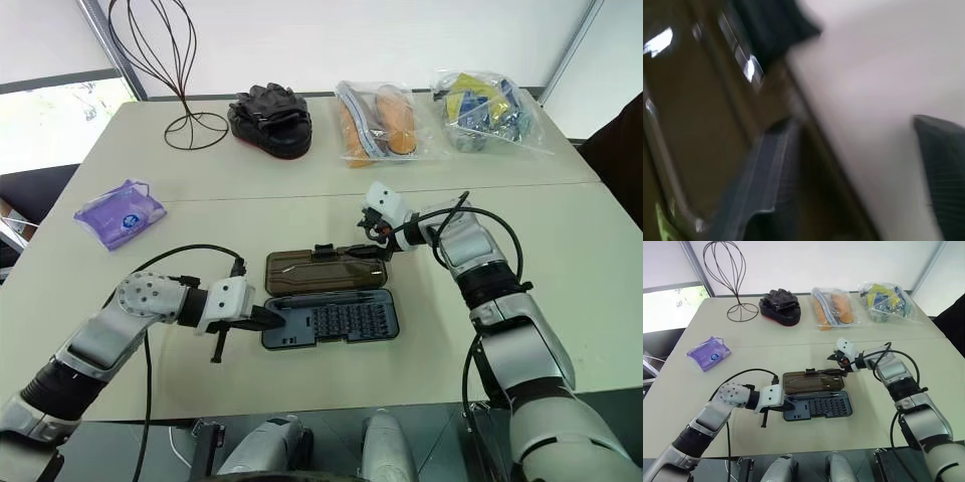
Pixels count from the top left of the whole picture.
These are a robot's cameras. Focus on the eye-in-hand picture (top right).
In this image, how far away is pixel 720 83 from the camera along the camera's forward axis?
0.117 meters

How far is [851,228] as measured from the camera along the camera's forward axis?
9.0cm

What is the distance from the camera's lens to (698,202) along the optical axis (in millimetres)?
105

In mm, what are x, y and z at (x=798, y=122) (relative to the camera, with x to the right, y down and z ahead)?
(-2, 0, 105)

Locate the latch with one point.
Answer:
(779, 11)

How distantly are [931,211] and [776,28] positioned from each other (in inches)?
3.07

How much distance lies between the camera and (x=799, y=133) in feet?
0.329

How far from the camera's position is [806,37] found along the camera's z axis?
10.6 centimetres

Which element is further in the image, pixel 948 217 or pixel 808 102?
pixel 808 102

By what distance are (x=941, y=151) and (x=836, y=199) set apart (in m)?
0.036

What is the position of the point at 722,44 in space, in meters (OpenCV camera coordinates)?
(-0.034, -0.031, 0.122)

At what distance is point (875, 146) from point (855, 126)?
10 millimetres

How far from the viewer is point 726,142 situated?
0.360 ft

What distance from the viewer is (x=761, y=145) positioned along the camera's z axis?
0.081 m

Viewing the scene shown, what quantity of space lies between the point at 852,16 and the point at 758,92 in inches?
1.98

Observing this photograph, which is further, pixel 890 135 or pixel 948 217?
pixel 890 135

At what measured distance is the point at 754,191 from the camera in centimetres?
6.5
